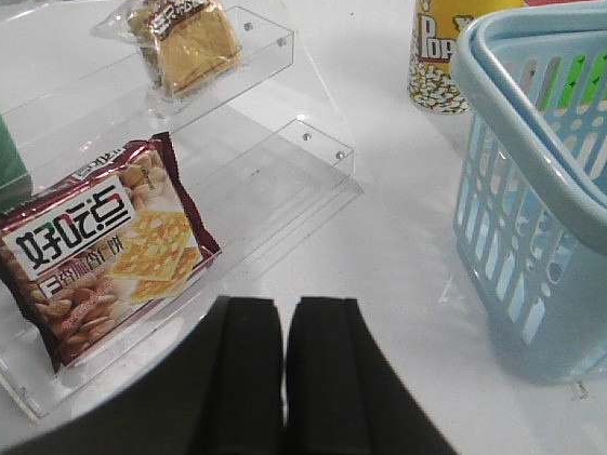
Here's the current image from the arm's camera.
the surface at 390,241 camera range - 48 centimeters.
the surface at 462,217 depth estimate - 44 centimeters.
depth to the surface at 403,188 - 53 centimeters.
